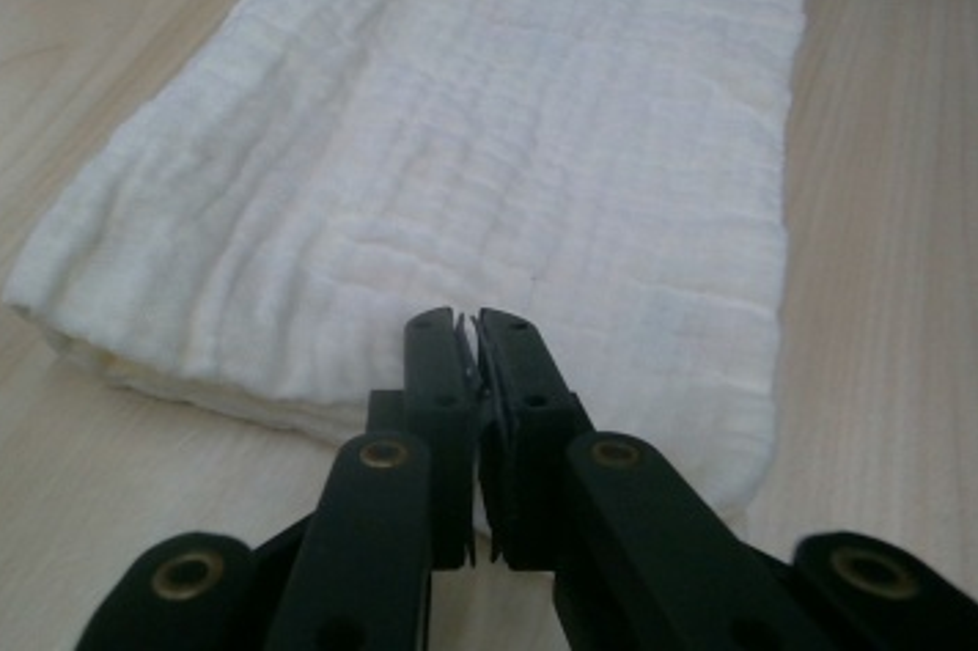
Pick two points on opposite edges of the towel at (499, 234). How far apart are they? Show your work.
Physical size ≈ 15.5 cm
Opposite edges: (57, 203), (783, 255)
Size in pixels = √((783 - 57)² + (255 - 203)²) = 728 px
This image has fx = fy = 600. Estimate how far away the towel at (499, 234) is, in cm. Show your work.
Distance = focal length × physical size / size in pixels = 600 × 15.5 / 728 = 12.8 cm
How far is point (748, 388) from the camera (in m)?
0.12
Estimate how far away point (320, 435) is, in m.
0.10
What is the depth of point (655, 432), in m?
0.11
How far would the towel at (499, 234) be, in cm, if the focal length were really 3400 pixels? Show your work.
Distance = focal length × physical size / size in pixels = 3400 × 15.5 / 728 = 72.4 cm
